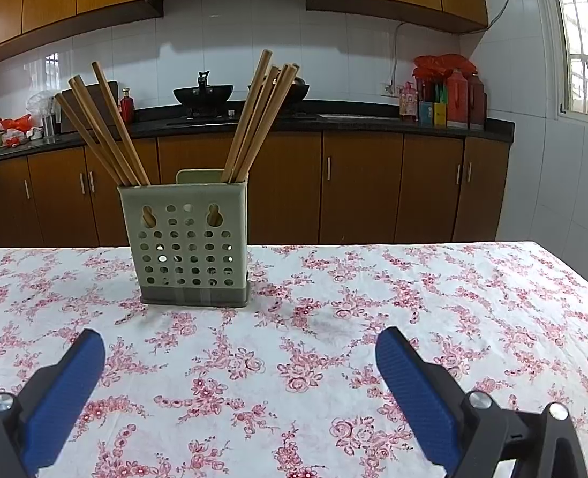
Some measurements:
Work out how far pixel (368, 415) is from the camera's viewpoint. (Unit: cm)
23.3
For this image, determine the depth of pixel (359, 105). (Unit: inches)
77.4
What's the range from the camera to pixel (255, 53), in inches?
69.9
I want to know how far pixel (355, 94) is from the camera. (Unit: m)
1.945
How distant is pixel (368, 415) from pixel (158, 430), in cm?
16.5
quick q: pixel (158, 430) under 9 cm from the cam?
Nope
